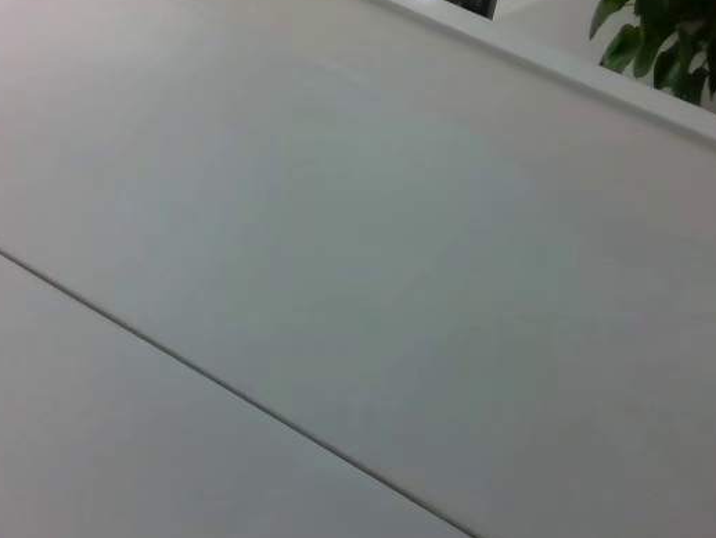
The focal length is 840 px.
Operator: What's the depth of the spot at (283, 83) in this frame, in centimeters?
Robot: About 86.9 cm
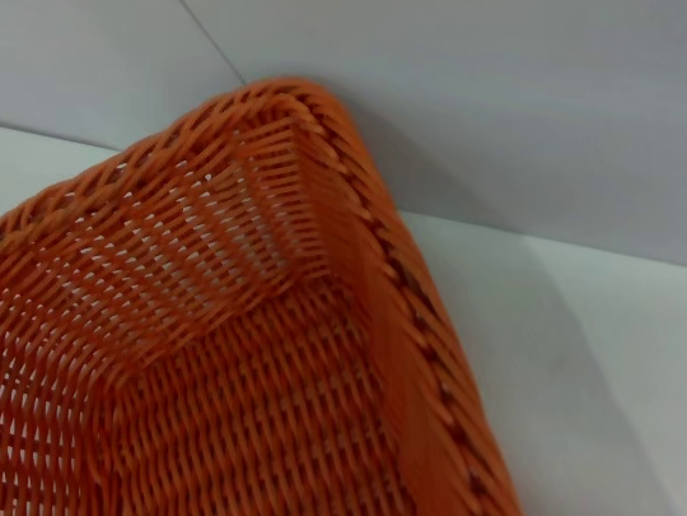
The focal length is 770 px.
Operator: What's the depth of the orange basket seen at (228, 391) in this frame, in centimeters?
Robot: About 32.4 cm
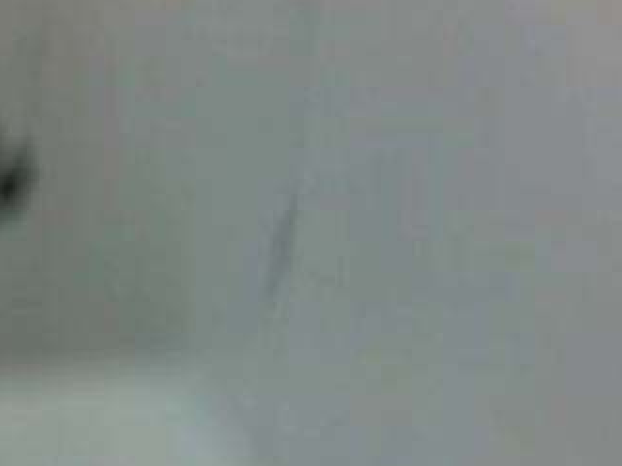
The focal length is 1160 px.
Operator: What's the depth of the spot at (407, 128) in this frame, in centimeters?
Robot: About 52.7 cm
